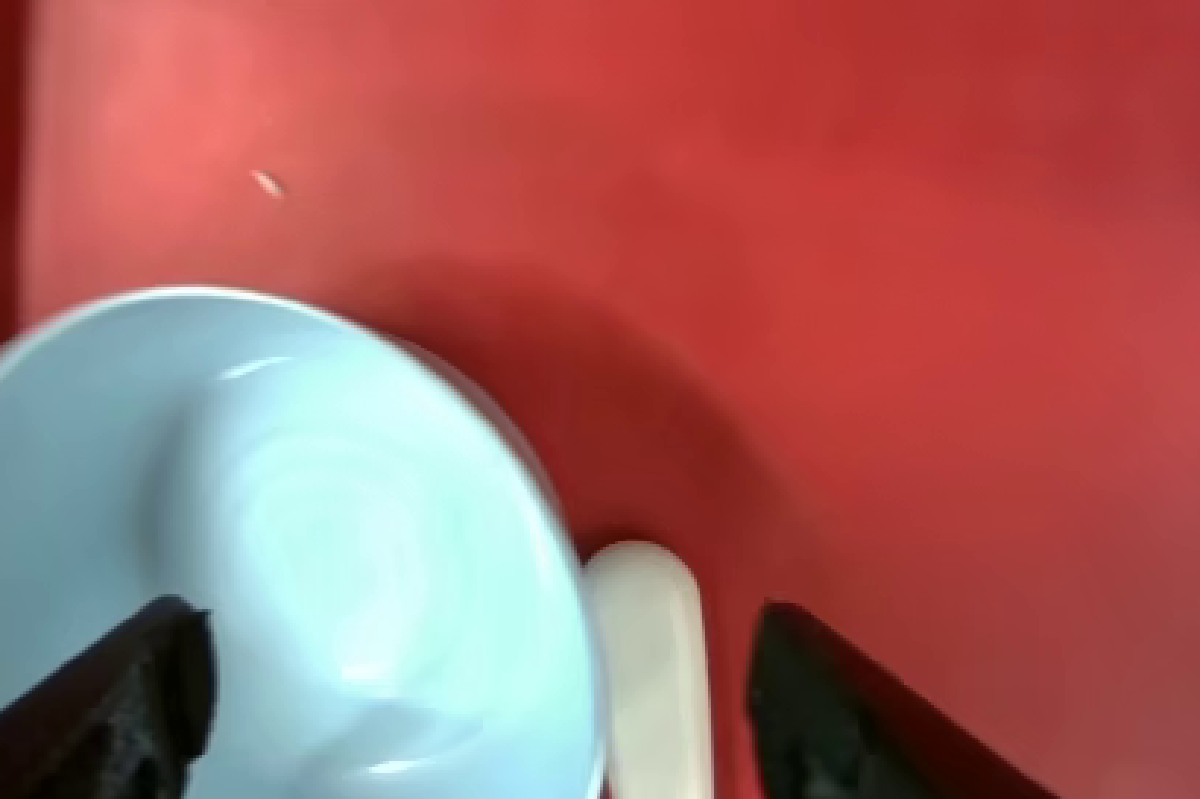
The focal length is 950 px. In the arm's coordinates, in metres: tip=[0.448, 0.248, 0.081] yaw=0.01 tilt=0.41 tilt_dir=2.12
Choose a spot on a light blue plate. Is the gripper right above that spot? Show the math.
Light blue plate: at (200, 446)
Where the gripper would land: (574, 446)
Offset right in the picture: about -0.073 m
Offset up in the picture: about -0.002 m
Picture right, in the arm's axes = (cos(yaw), sin(yaw)) = (cos(0.01), sin(0.01)) = (1.000, 0.010)
Picture up, in the arm's axes = (-sin(yaw), cos(yaw)) = (-0.010, 1.000)
Move = offset right * picture right + offset up * picture up = -0.073 * (1.000, 0.010) + (-0.002) * (-0.010, 1.000) = (-0.073, -0.003) m
New position = tip + move = (0.448, 0.248) + (-0.073, -0.003) = (0.375, 0.245) m
Distance to move = sqrt((-0.073)^2 + (-0.003)^2) = 0.073 m
Lined up (within 0.02 m)? 0.073 >= 0.02, so no
